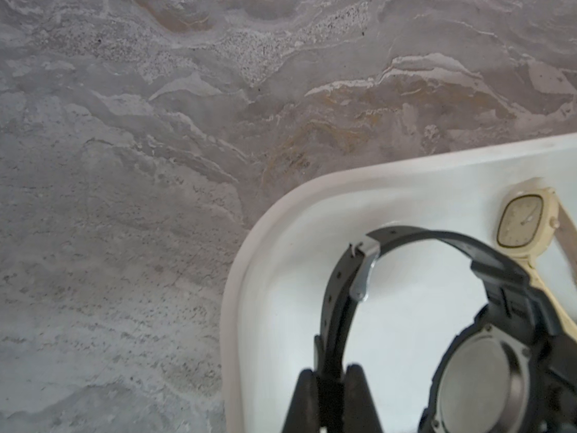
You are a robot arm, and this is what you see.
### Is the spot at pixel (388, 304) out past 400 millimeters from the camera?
Nope.

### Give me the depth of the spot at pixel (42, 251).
About 189 millimeters.

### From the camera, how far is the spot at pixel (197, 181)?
About 190 millimeters.

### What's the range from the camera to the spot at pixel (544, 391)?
About 84 millimeters.

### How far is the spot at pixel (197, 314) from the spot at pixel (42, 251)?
About 80 millimeters.

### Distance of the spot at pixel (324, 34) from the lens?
About 196 millimeters.

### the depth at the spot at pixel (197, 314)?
About 184 millimeters.

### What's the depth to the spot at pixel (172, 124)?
About 193 millimeters.

